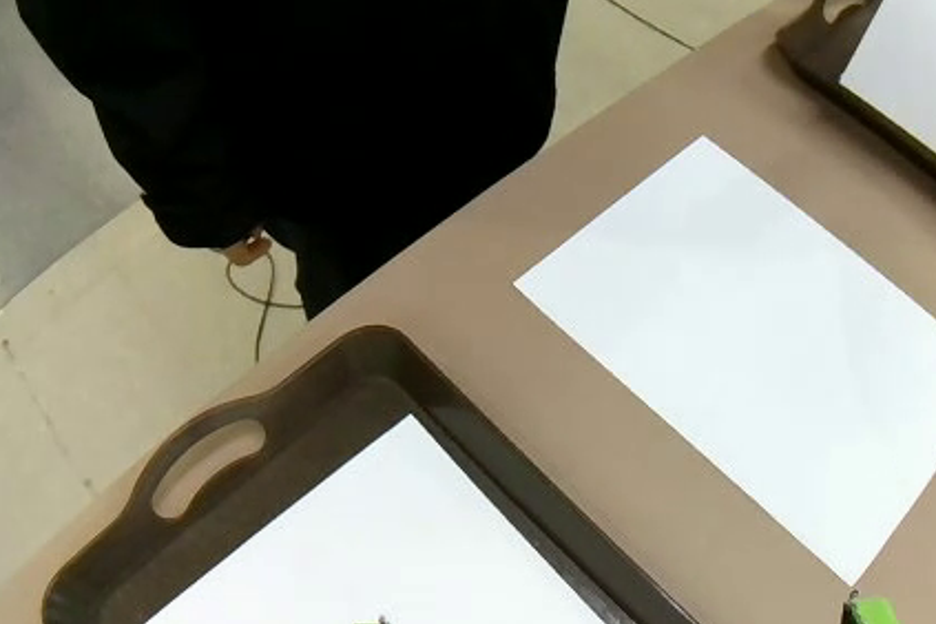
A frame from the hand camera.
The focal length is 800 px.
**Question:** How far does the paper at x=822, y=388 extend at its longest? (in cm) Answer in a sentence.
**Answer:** In real life, the paper at x=822, y=388 is about 29.5 cm long.

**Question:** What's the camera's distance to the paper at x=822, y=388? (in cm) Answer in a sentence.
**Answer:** From where the picture was taken, the paper at x=822, y=388 is about 52.7 cm away.

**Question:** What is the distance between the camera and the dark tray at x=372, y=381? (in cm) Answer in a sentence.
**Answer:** The distance from the camera to the dark tray at x=372, y=381 is 49.1 cm.

